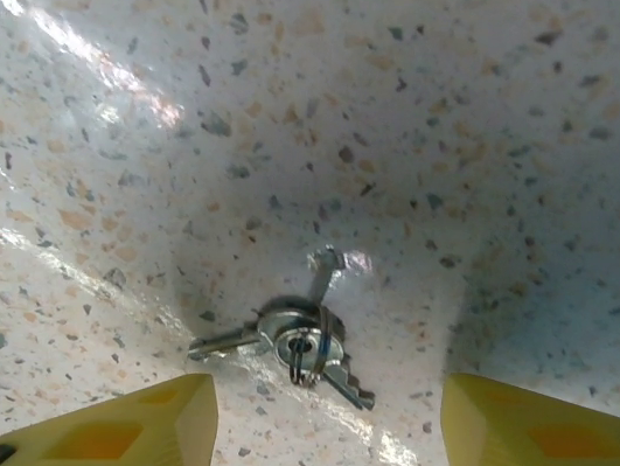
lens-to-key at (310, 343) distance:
4 inches
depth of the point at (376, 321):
3 inches
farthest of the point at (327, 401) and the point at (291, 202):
The point at (327, 401)
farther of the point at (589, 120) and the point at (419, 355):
The point at (419, 355)
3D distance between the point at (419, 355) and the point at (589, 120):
2 inches
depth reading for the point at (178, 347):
4 inches
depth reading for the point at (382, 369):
4 inches
